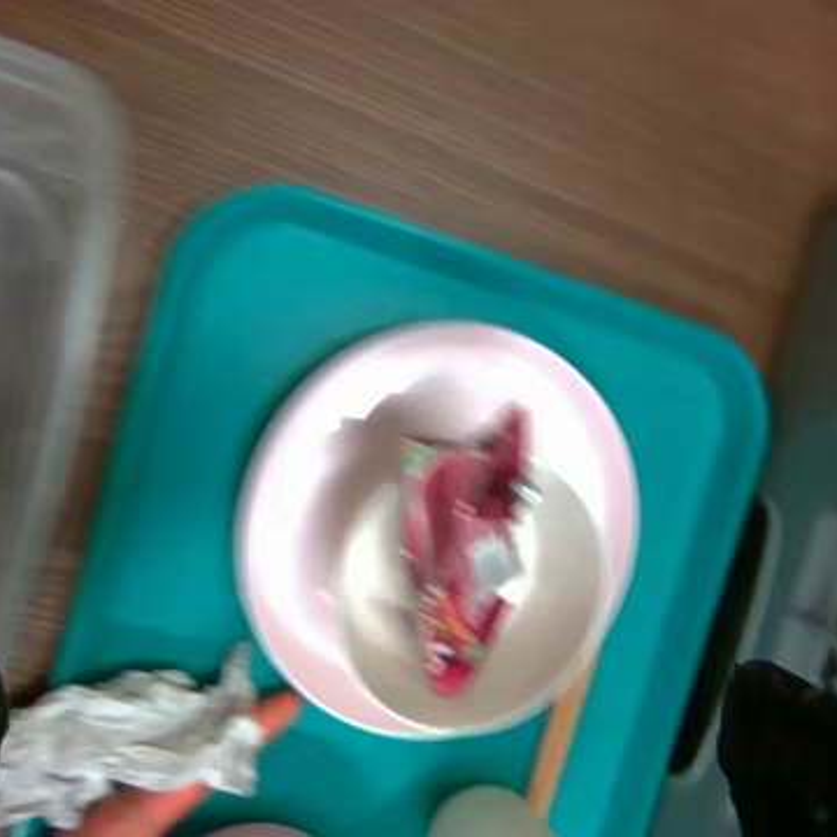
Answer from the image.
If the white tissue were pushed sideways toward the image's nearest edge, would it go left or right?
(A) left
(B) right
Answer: A
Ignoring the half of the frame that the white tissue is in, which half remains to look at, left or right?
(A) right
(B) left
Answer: A
